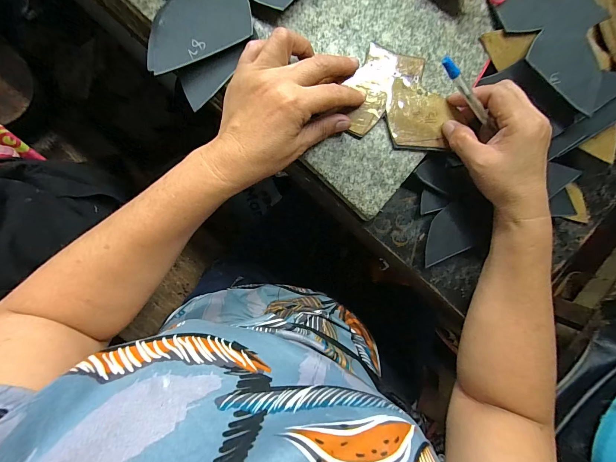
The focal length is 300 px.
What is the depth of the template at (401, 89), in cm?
28.6
